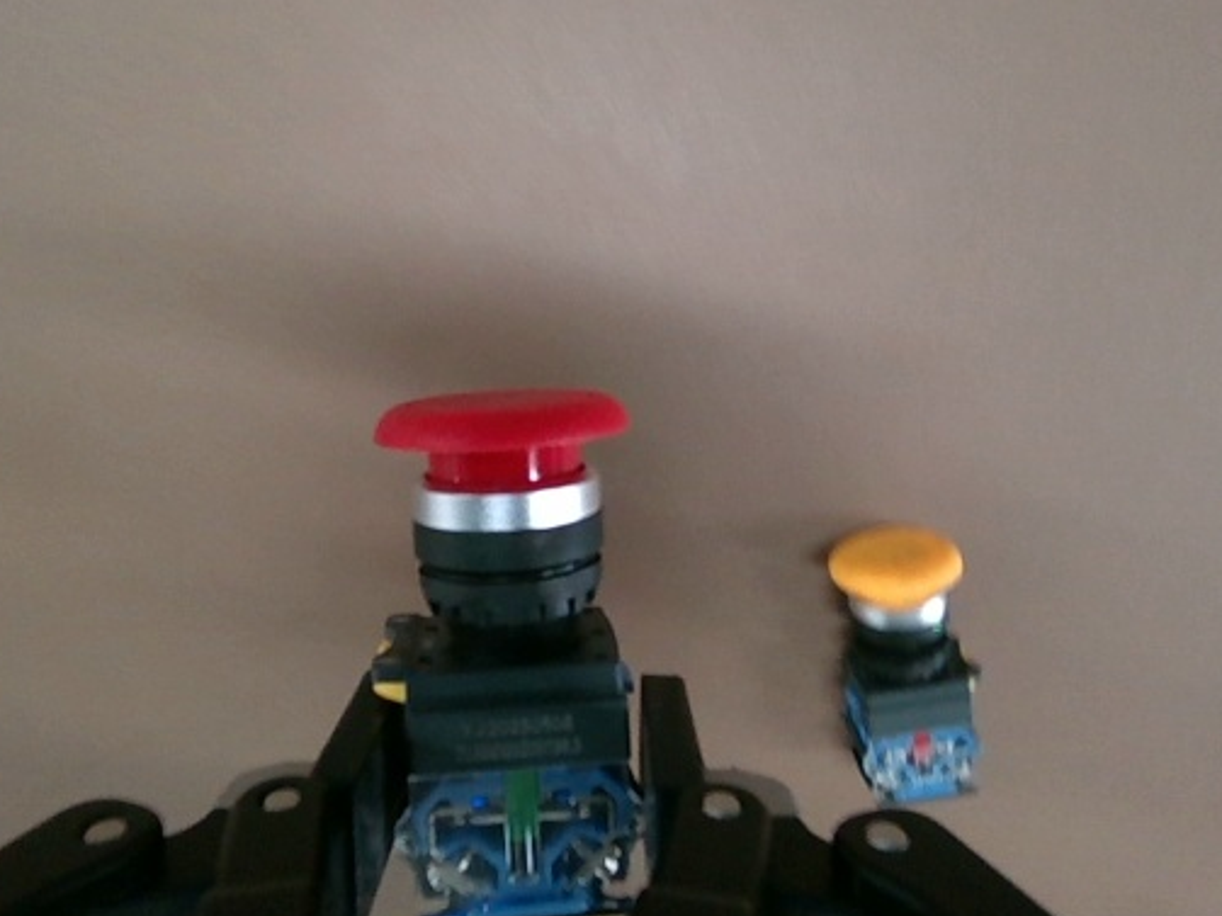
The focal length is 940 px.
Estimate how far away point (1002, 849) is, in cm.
32.9
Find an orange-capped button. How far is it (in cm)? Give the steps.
Position in the image: (895, 664)
Edges: (891, 527), (923, 800)
Size in the image = sqrt((923 - 891)^2 + (800 - 527)^2) = 275 px
True size: about 8.6 cm
Depth = focal length * true size / size in the image = 940 * 8.6 / 275 = 29.4 cm
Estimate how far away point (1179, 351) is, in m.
0.298
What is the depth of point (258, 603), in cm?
31.2
